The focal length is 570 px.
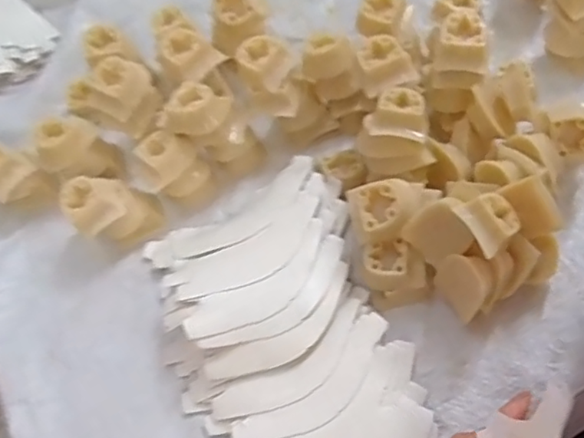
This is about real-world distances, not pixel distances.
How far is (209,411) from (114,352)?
0.09 metres

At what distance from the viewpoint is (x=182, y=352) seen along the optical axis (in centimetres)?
40.9

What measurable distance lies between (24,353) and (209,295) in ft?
0.50

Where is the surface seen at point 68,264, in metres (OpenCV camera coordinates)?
(-0.163, 0.041, 0.480)

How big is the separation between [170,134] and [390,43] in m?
0.17

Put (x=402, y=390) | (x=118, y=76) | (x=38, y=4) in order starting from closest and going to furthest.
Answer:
(x=402, y=390) → (x=118, y=76) → (x=38, y=4)

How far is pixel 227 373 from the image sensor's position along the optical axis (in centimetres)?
37.4

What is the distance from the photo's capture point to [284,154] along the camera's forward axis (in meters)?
0.49

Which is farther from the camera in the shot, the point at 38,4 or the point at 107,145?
the point at 38,4

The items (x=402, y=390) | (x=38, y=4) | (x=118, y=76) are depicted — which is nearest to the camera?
(x=402, y=390)

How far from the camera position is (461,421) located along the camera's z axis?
1.104 ft

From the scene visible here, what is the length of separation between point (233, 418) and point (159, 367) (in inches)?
2.92

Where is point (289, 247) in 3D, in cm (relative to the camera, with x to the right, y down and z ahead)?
(0.2, 2.2, 40.5)

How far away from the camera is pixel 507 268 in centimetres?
34.1

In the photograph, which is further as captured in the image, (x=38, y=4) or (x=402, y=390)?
(x=38, y=4)

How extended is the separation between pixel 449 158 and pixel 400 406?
181 mm

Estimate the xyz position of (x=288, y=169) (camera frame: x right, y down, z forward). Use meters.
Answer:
(0.002, -0.035, 0.474)

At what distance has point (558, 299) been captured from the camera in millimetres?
364

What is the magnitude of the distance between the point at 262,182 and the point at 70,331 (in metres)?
0.18

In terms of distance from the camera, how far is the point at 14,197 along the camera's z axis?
0.51 m

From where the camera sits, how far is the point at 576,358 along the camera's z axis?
0.34 meters

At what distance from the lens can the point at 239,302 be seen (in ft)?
1.27
